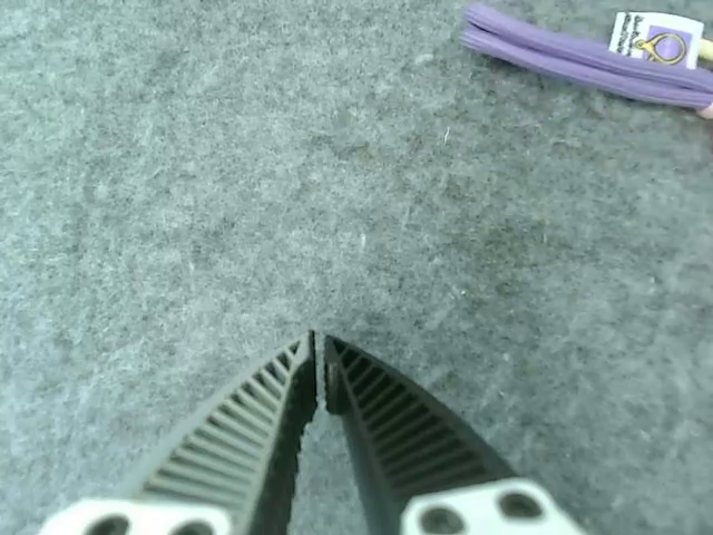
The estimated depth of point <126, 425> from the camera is 0.14m.
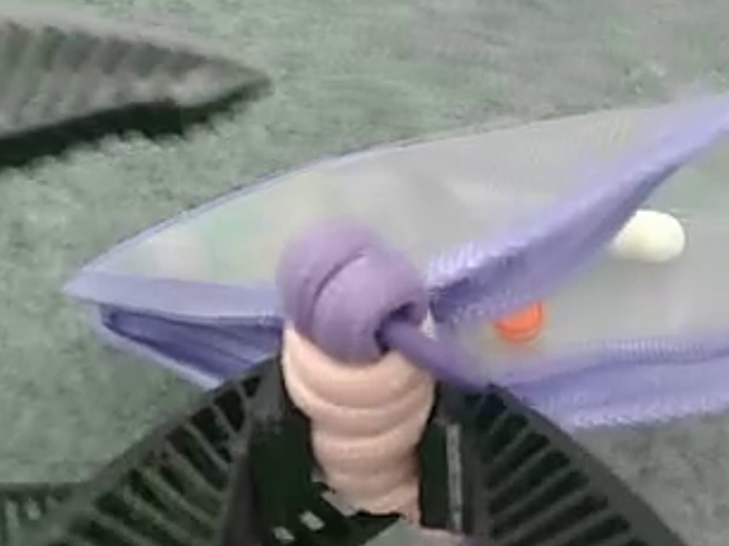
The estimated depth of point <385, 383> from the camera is 0.13m.
